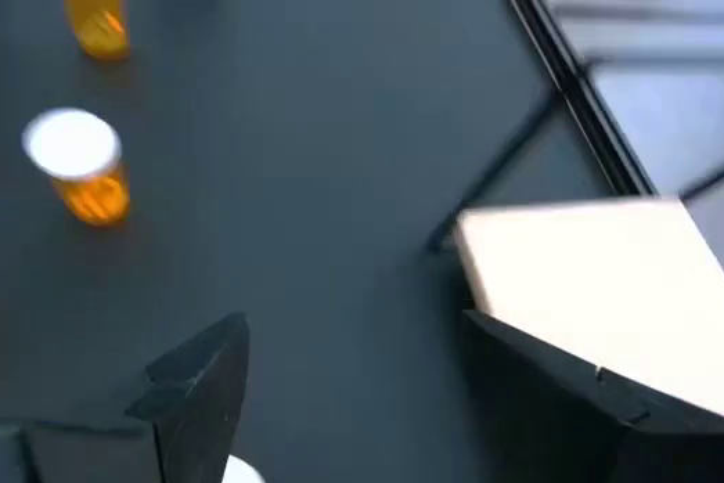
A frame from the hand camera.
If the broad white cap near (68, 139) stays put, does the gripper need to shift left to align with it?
Yes.

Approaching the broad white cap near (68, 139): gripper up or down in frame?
Up.

